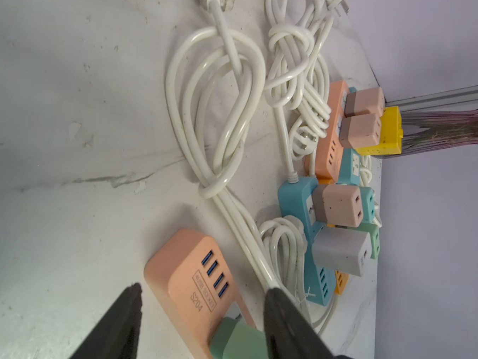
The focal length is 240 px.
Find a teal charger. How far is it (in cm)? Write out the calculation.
Location: (295, 200)
Edge pixels: (296, 182), (319, 304)
Apparent span = sqrt((319 - 296)^2 + (304 - 182)^2) = 124 px
Real span ≈ 15.8 cm
Depth = focal length * real span / apparent span = 240 * 15.8 / 124 = 30.6 cm
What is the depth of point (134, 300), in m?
0.09
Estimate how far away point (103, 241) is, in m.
0.15
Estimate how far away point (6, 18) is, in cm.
12.4
